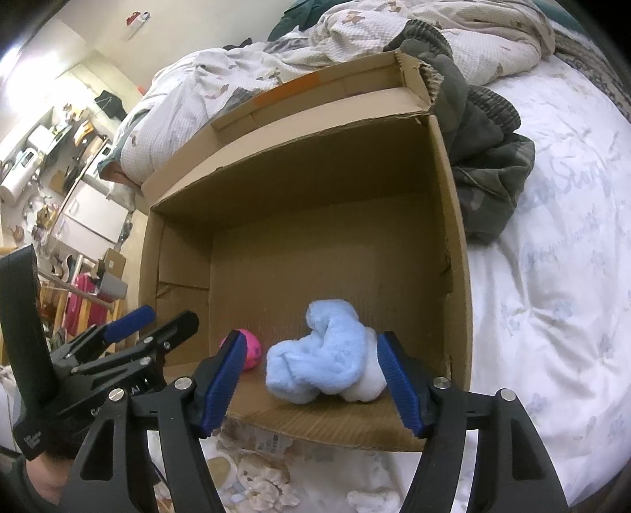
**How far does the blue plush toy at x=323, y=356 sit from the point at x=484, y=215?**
About 17.4 cm.

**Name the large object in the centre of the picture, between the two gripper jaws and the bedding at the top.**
An open cardboard box

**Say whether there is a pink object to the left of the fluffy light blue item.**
Yes, a pink object sits just to the left of the fluffy light blue item.

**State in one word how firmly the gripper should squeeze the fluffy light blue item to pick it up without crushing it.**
Gently

